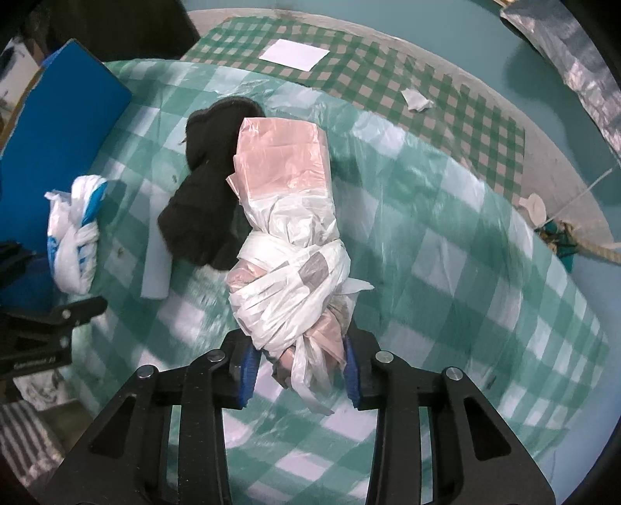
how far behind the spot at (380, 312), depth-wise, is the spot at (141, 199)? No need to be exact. About 0.02 metres
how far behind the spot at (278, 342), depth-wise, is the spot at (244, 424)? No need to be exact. About 0.05 metres
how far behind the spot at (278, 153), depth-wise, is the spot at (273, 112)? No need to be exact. About 0.05 metres
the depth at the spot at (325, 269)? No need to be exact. About 0.09 metres
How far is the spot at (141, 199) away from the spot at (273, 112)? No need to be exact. About 0.12 metres
